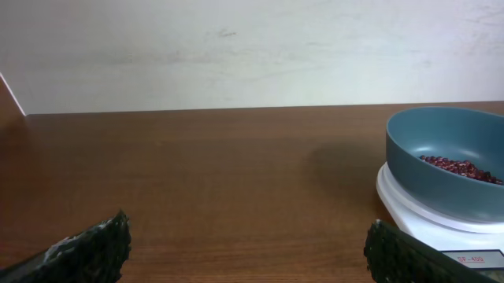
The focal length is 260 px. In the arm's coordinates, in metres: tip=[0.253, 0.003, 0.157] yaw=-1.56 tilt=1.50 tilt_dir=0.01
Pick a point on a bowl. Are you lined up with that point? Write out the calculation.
Bowl: pixel (457, 134)
Going straight down, the gripper lands: below the image
Gap right in the image ≈ 0.276 m
Gap up in the image ≈ 0.238 m
Image right, in the arm's axes = (cos(yaw), sin(yaw)) = (cos(-1.56), sin(-1.56)) = (0.011, -1.000)
Image up, in the arm's axes = (-sin(yaw), cos(yaw)) = (1.000, 0.011)
Move = gap right × image right + gap up × image up = 0.276 × (0.011, -1.000) + 0.238 × (1.000, 0.011) = (0.241, -0.273) m
Goal = tip + move = (0.253, 0.003) + (0.241, -0.273) = (0.494, -0.270) m
Distance to move = √(0.241² + (-0.273)²) = 0.364 m
Lined up (within 0.02 m)? 0.364 ≥ 0.02, so no
